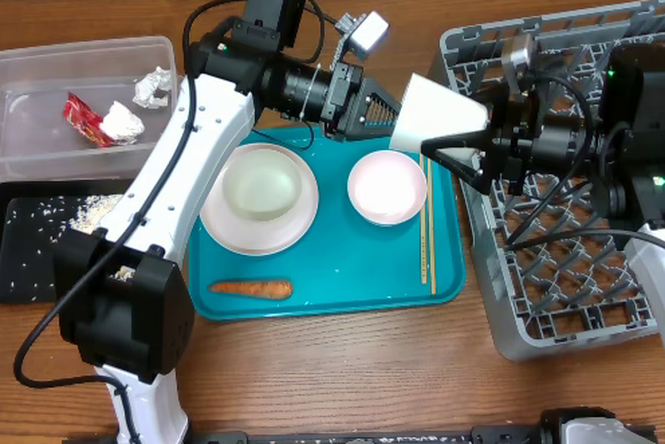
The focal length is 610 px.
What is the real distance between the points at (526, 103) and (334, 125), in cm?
19.5
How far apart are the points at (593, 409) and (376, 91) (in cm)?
44.4
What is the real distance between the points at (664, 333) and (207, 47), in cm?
45.2
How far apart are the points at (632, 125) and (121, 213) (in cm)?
42.7
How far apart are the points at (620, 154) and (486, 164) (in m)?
0.12
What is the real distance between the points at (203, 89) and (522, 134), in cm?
29.2
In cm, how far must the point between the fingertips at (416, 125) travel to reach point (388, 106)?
3.6
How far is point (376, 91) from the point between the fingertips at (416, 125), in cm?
5.7
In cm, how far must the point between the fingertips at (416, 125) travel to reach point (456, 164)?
7.4
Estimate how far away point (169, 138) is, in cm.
51.2
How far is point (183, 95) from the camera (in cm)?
53.6
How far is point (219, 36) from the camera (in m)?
0.57
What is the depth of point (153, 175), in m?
0.49
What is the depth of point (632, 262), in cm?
50.5
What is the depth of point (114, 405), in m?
0.59
